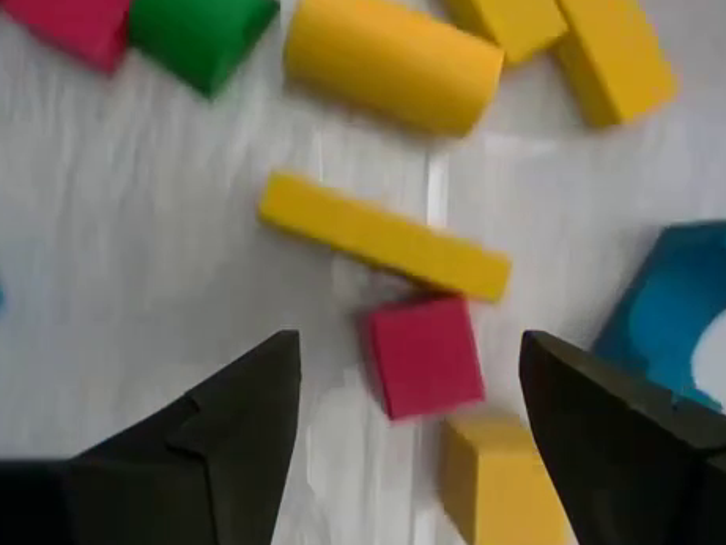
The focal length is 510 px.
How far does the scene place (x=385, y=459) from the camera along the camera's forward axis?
6.79 inches

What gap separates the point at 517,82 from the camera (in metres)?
0.179

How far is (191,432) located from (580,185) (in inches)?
6.43

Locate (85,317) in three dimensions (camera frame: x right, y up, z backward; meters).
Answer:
(-0.086, -0.014, -0.157)

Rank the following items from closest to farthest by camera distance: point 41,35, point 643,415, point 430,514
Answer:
point 643,415 < point 41,35 < point 430,514

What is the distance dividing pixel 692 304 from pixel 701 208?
4.1 centimetres

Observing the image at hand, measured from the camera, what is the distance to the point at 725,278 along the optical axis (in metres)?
0.167

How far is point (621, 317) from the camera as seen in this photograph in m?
0.178

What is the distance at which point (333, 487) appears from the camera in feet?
0.556

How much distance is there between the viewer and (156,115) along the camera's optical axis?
0.525 feet

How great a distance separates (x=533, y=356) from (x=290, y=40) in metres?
0.106

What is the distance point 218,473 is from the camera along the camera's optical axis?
6.2cm

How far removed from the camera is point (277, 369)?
3.41 inches

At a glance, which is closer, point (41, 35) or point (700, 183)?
point (41, 35)

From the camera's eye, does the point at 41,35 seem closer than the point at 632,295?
Yes

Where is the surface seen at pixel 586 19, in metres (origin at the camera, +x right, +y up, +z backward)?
(0.073, 0.083, -0.167)

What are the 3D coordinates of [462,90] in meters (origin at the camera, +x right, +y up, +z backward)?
(0.028, 0.052, -0.147)

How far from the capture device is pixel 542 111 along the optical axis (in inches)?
7.11

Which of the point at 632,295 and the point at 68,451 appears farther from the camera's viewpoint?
the point at 632,295

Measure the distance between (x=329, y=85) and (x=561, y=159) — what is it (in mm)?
87

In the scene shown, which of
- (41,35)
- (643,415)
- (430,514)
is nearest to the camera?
(643,415)
